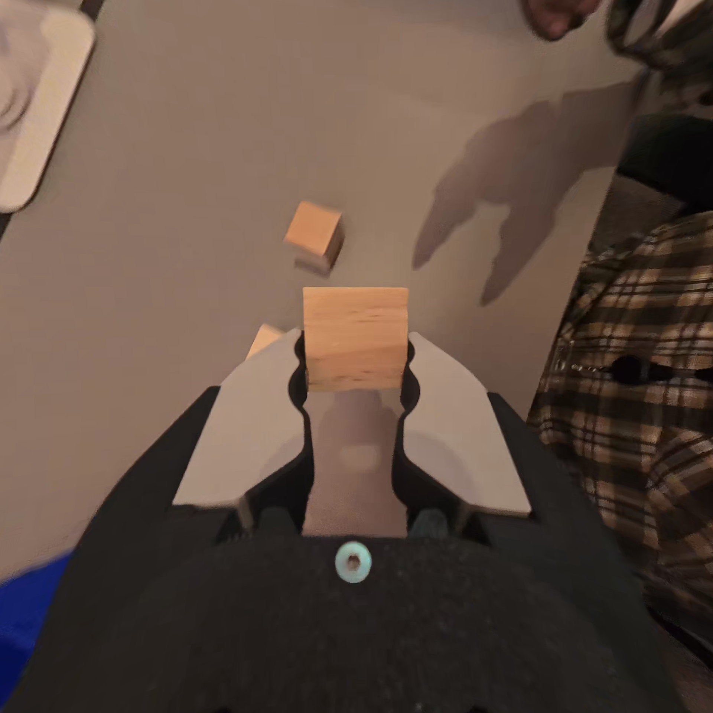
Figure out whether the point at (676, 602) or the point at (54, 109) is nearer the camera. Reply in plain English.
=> Of the point at (676, 602) and the point at (54, 109), the one nearer the lens is the point at (676, 602).
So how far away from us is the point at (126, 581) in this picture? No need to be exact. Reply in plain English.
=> The range from the camera to the point at (126, 581) is 5 centimeters.
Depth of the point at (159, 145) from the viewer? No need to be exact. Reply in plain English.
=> The distance from the camera to the point at (159, 145) is 32 centimeters.
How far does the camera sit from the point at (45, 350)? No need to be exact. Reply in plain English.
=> The photo places the point at (45, 350) at a depth of 31 centimeters.
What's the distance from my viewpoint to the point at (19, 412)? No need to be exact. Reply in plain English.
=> In this image, the depth of the point at (19, 412) is roughly 31 centimeters.
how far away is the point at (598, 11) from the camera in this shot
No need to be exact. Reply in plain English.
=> In this image, the depth of the point at (598, 11) is roughly 30 centimeters.
